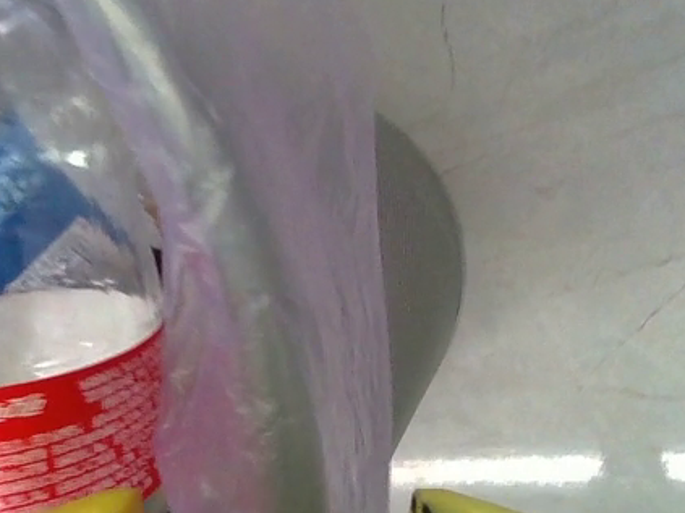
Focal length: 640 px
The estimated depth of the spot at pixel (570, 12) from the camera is thirteen inches.
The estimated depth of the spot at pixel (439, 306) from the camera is fourteen inches.
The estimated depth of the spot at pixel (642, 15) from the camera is twelve inches.
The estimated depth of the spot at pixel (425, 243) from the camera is fourteen inches.
